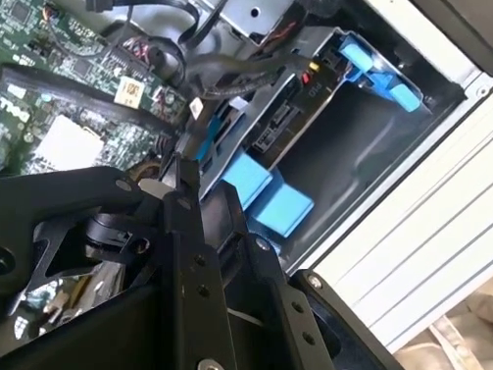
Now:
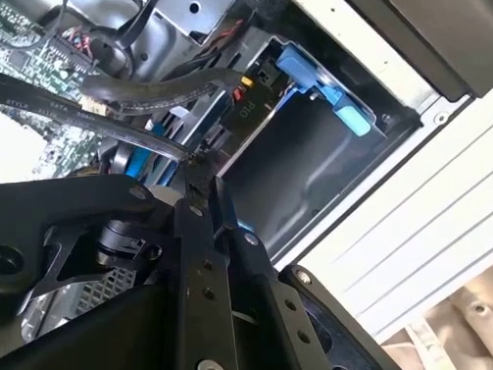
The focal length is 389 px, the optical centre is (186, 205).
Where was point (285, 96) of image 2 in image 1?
[340, 83]
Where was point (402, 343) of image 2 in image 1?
[426, 344]
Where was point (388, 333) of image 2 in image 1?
[419, 327]
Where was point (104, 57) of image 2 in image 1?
[158, 63]
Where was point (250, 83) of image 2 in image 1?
[317, 68]
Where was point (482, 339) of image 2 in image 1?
out of view
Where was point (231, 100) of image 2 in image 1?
[300, 83]
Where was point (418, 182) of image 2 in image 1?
[443, 175]
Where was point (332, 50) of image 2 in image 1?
[385, 38]
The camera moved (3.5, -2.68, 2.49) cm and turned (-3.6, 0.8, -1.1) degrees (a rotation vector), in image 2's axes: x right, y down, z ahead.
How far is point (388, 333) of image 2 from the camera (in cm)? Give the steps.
Same point in image 1: (419, 327)
Lens distortion: small
With the camera's turn undone = (419, 327) rotated by (3.6, -0.8, 1.1) degrees = (406, 304)
Parallax in y = 304 - 333 = -29 px
Pixels from centre = 304 - 205 = 99 px
Depth = (focal length * move down - pixels from centre * move ahead) / parallax = (389 * (-2.68) - 99 * 2.49) / (-29) = (-1042.52 - 246.51) / (-29) = -1289.03 / (-29) = 44.4 cm
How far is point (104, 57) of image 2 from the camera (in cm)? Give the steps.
Same point in image 1: (158, 63)
Lens distortion: small
With the camera's turn undone = (158, 63) rotated by (3.6, -0.8, 1.1) degrees = (155, 34)
Parallax in x = 155 - 104 = 51 px
Pixels from centre = 155 - 186 = -31 px
Depth = (focal length * move right - pixels from centre * move ahead) / parallax = (389 * 3.5 - (-31) * 2.49) / 51 = (1361.5 - (-77.19)) / 51 = 1438.69 / 51 = 28.2 cm
